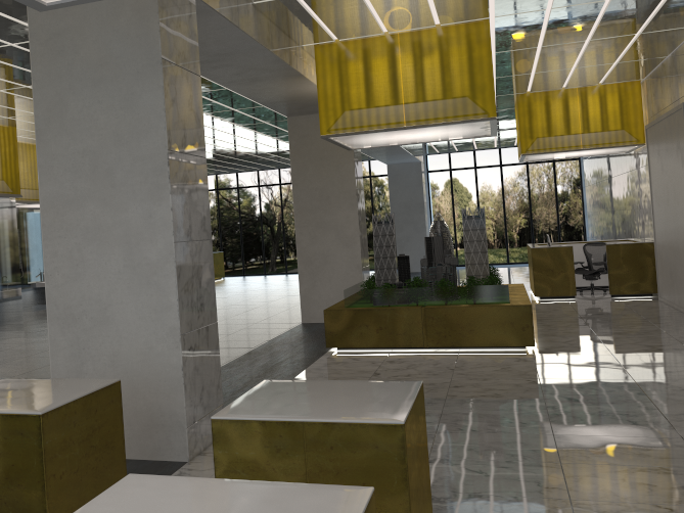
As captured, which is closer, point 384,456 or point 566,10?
point 384,456

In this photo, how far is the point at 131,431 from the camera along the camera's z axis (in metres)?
9.44

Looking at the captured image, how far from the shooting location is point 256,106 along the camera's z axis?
79.7 feet

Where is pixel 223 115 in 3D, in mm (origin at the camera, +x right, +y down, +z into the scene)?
(-3386, -4118, 25511)

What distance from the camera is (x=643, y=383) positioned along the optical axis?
13.6 meters

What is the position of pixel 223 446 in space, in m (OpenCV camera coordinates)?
(-0.81, 1.31, 6.07)

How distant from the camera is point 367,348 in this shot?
58.1 ft

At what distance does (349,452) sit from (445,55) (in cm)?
1181

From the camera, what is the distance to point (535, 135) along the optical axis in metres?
27.0

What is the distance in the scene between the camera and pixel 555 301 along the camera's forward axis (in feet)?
86.4

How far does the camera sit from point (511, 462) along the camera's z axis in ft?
30.8

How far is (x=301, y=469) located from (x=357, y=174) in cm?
1756

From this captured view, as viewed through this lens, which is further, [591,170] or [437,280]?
[591,170]

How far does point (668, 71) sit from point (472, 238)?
23.5ft

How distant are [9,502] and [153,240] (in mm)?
3637

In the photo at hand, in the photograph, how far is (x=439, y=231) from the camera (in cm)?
2115

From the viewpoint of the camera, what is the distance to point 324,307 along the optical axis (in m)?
23.1

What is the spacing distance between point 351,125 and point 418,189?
28.4 meters

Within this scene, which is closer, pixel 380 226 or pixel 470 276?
pixel 470 276

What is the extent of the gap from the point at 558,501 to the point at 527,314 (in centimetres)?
892

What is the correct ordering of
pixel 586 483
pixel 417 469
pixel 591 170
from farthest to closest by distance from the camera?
pixel 591 170, pixel 586 483, pixel 417 469

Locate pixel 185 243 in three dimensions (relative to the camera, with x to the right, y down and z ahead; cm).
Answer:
(-171, -14, 964)

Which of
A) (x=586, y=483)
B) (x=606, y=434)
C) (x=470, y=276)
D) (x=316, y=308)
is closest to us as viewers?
(x=586, y=483)
